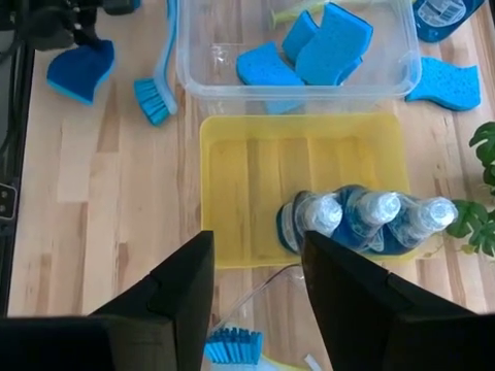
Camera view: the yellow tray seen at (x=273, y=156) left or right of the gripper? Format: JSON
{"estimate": "right"}
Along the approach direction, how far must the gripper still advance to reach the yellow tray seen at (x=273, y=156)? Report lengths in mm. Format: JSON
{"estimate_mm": 364}
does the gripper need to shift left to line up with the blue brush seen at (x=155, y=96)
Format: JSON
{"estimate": true}
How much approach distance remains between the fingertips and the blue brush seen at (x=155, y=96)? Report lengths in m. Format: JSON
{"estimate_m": 0.378}
